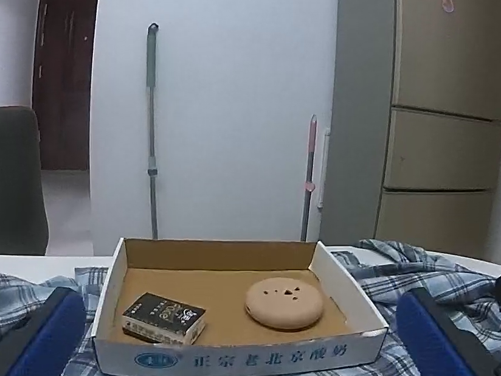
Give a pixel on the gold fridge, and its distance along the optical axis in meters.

(437, 62), 0.998 m

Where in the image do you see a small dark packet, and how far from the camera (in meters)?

(165, 319), 0.306 m

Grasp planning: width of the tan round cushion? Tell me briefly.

Roughly 0.081 m.

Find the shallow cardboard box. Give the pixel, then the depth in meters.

(236, 358), 0.262 m

